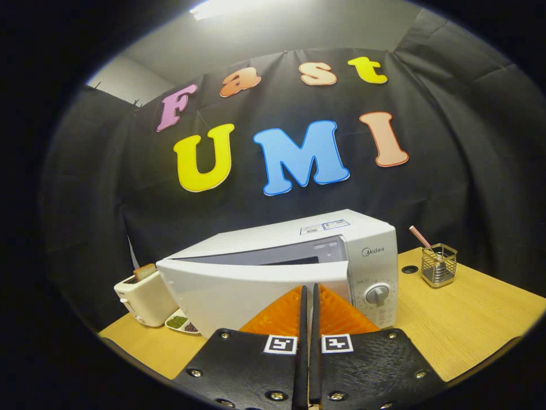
**Question:** The spot at 359,279 is how far from the camera?
**Answer:** 0.218 m.

**Question:** How far back from the lens is the white microwave at 307,240?
**Answer:** 0.244 m.

**Question:** which is deeper the spot at 334,339 or the small dish at 182,322
**Answer:** The small dish at 182,322.

**Question:** Estimate depth: the round dial at 378,294.
**Answer:** 0.208 m.

**Question:** Which is closer to where the photo was taken from, the spot at 352,178 or the spot at 294,300?
**Answer:** The spot at 294,300.

